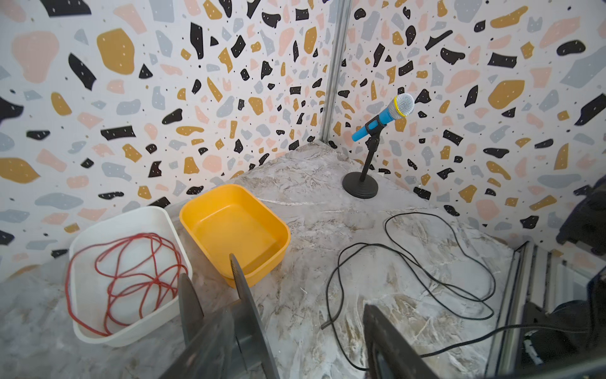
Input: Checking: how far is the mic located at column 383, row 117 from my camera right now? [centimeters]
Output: 53.8 cm, roughly.
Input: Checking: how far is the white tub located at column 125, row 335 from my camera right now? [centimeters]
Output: 31.5 cm, roughly.
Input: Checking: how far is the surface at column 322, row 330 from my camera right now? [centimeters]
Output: 39.0 cm, roughly.
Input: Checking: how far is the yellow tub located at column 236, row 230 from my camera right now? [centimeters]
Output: 52.5 cm, roughly.
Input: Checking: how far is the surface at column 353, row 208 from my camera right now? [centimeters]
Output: 62.1 cm, roughly.
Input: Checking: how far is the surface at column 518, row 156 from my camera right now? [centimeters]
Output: 55.2 cm, roughly.
